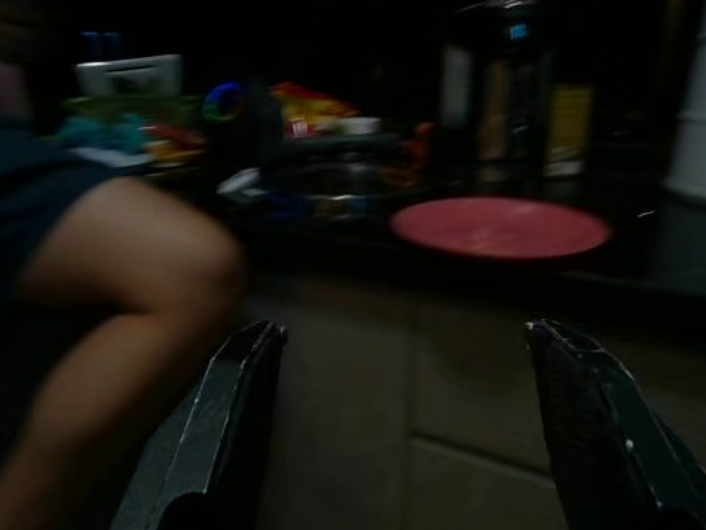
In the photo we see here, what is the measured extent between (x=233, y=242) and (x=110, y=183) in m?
0.138

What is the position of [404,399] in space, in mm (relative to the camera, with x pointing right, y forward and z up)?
(60, 603, -155)

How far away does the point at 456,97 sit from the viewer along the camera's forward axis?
77.1 cm

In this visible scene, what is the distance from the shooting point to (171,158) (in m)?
0.937

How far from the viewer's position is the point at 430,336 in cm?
56.0

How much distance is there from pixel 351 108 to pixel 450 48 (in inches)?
10.86

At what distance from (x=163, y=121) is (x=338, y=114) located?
0.363 meters

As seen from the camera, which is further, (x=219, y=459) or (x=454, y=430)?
(x=454, y=430)

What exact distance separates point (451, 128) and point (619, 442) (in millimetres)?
764

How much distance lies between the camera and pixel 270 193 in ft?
2.393

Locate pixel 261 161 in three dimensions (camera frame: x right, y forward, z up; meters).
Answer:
(-0.151, 0.879, 0.171)

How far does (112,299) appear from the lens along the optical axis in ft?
1.739

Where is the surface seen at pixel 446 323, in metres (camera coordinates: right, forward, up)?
(0.097, 0.546, -0.061)

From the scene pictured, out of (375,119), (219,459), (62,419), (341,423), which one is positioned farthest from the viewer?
(375,119)

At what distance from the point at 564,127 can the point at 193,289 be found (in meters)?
0.630

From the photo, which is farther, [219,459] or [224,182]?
[224,182]

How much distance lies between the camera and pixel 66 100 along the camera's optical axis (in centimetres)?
105.0

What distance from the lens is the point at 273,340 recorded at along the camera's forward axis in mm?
98

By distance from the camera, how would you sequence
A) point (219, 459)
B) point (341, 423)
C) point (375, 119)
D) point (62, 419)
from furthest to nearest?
point (375, 119), point (341, 423), point (62, 419), point (219, 459)

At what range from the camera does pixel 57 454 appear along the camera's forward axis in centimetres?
50.1

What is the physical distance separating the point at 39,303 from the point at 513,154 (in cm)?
62.8

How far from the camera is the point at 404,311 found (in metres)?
0.566
